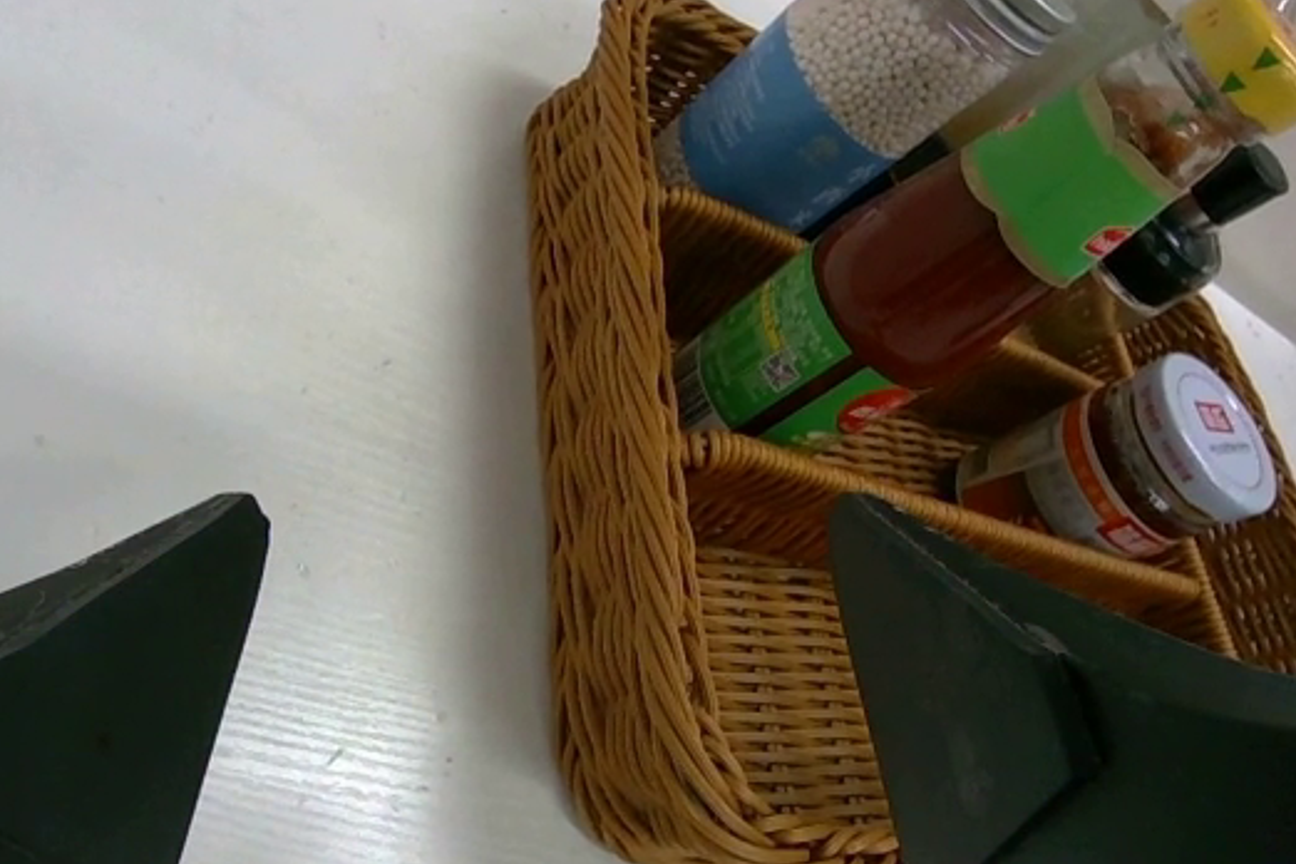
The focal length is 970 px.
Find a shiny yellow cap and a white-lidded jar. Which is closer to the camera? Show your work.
Shiny yellow cap: at (1255, 58), depth ≈ 18.9 cm
White-lidded jar: at (1155, 458), depth ≈ 32.5 cm
Comparison: 18.9 < 32.5
Closer: shiny yellow cap
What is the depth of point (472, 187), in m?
0.34
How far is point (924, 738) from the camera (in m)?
0.11
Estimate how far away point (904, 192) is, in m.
0.24
